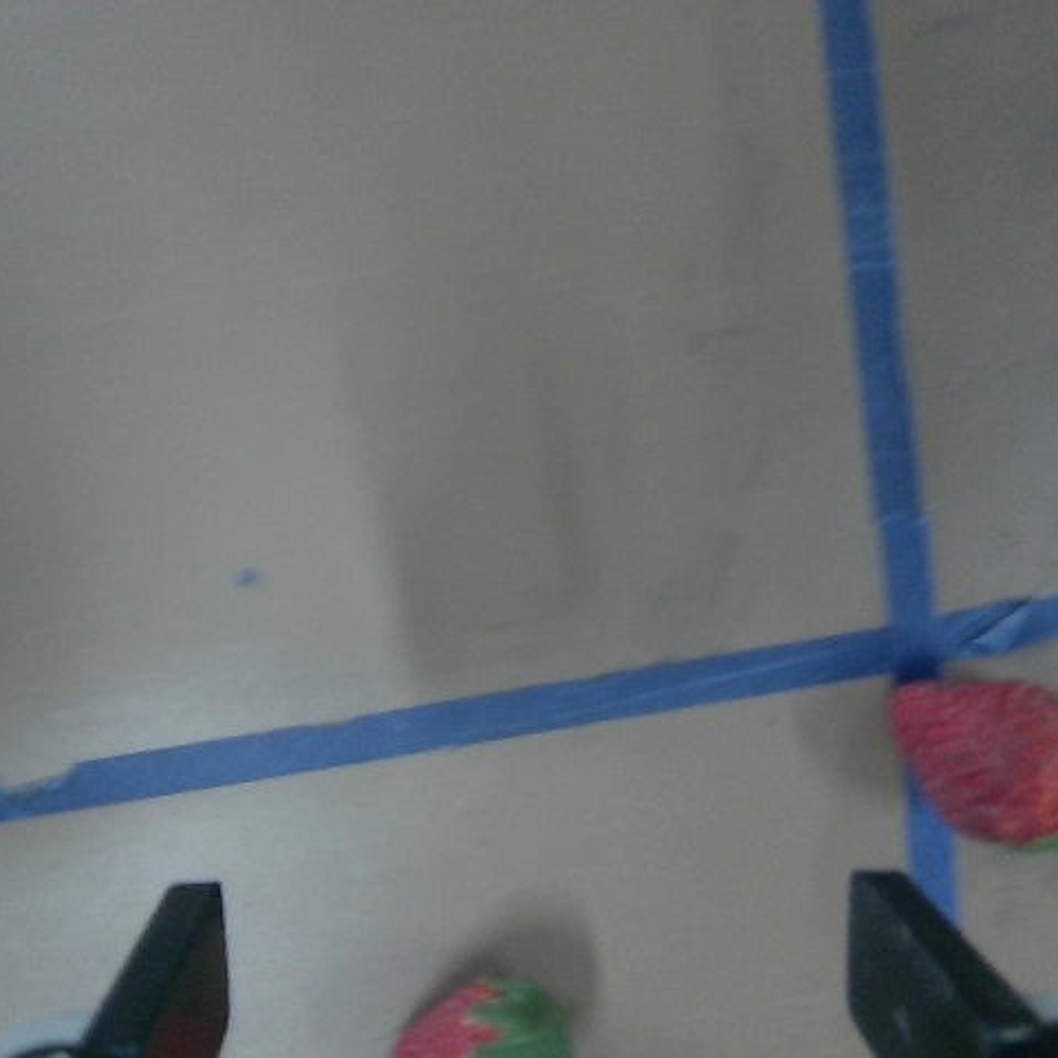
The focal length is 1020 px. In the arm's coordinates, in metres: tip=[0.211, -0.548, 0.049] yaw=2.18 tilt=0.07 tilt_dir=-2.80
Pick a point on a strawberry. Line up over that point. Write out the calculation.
Strawberry: at (1001, 754)
Spot straight below the gripper: (510, 802)
Offset right in the image ≈ 0.089 m
Offset up in the image ≈ 0.014 m
Image right, in the arm's axes = (cos(yaw), sin(yaw)) = (cos(2.18), sin(2.18)) = (-0.572, 0.820)
Image up, in the arm's axes = (-sin(yaw), cos(yaw)) = (-0.820, -0.572)
Move = offset right × image right + offset up × image up = 0.089 × (-0.572, 0.820) + 0.014 × (-0.820, -0.572) = (-0.062, 0.065) m
Goal = tip + move = (0.211, -0.548) + (-0.062, 0.065) = (0.149, -0.483) m
Length of the move = √((-0.062)² + 0.065²) = 0.090 m
Lined up before the move (within 0.02 m)? 0.090 ≥ 0.02, so no
